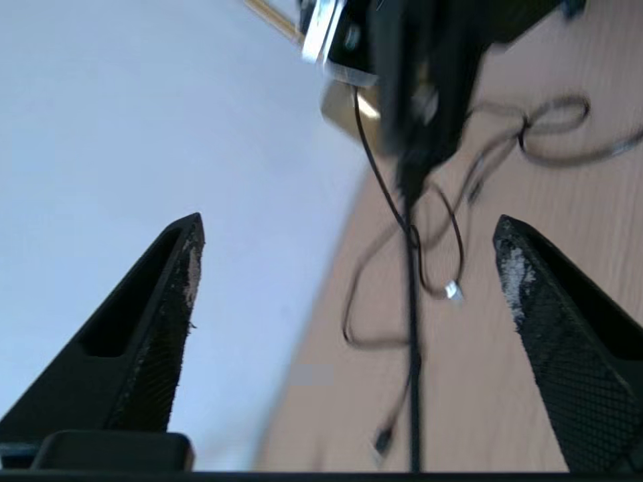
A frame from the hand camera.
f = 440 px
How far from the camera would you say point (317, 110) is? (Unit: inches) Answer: 21.8 inches
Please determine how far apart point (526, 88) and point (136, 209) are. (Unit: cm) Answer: 41.2 centimeters
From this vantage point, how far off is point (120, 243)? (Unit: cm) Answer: 45.4 centimeters
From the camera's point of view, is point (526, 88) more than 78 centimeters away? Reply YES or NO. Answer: NO
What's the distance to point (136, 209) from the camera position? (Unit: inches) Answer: 18.2 inches
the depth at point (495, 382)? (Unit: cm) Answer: 31.6 centimeters
